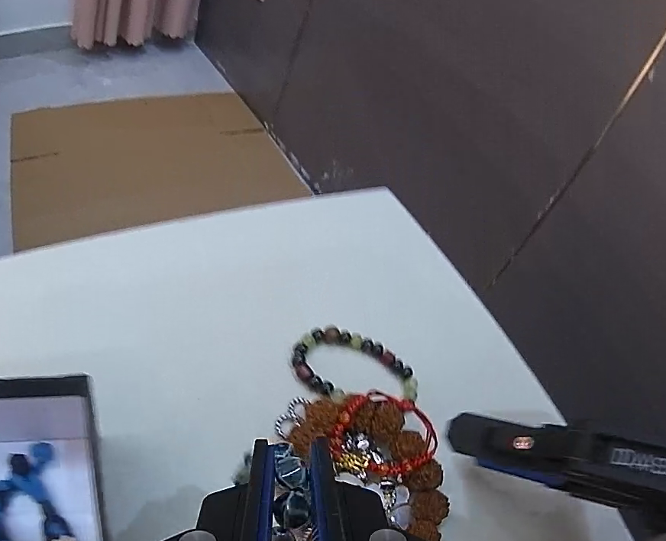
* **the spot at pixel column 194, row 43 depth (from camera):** 1598 mm
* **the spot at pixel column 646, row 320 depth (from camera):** 534 mm
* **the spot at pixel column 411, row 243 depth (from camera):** 365 mm
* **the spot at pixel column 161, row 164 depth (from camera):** 1050 mm
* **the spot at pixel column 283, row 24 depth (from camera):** 1114 mm
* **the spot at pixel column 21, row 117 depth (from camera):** 1035 mm
